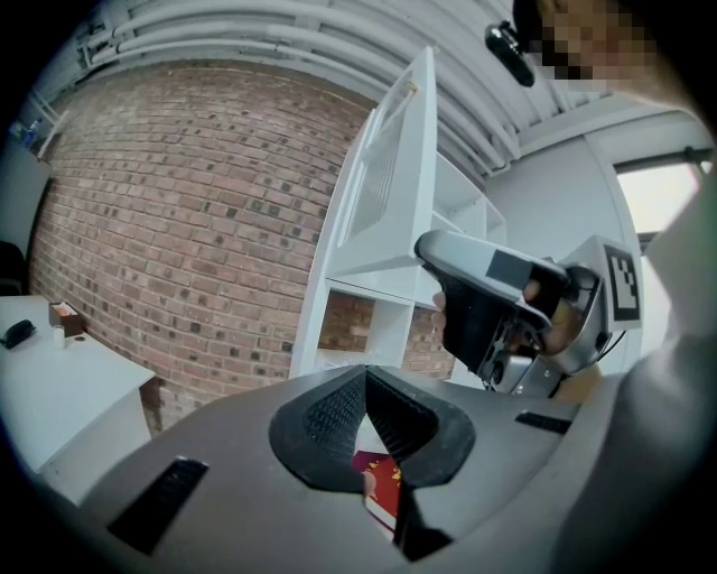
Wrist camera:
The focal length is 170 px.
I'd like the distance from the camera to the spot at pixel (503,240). 85.2cm.
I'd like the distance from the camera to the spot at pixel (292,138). 62.8cm.
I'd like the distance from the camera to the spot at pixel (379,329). 63.0cm.
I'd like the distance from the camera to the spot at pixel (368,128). 43.3cm.
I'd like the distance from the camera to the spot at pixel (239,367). 55.1cm.
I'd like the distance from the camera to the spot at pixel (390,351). 53.3cm.
